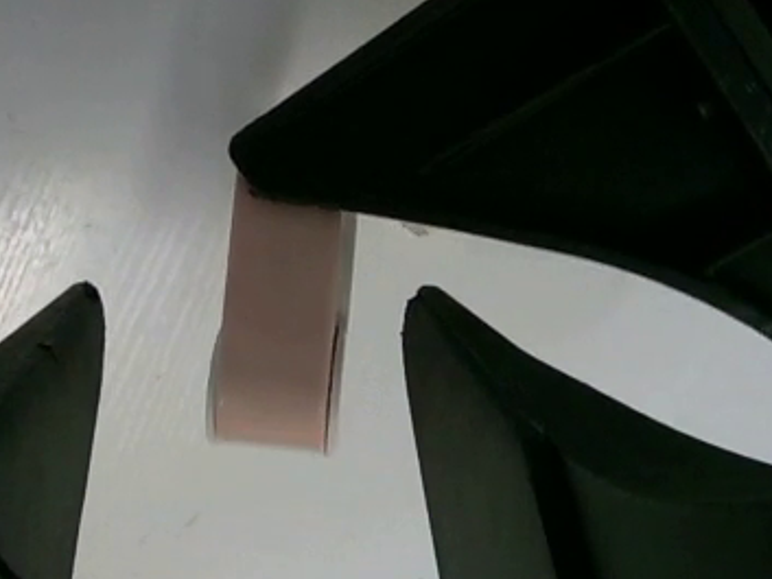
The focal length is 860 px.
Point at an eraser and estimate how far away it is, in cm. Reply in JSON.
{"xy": [283, 322], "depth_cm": 16.6}
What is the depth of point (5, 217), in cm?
25.5
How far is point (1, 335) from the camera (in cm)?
26.4
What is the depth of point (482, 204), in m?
0.153
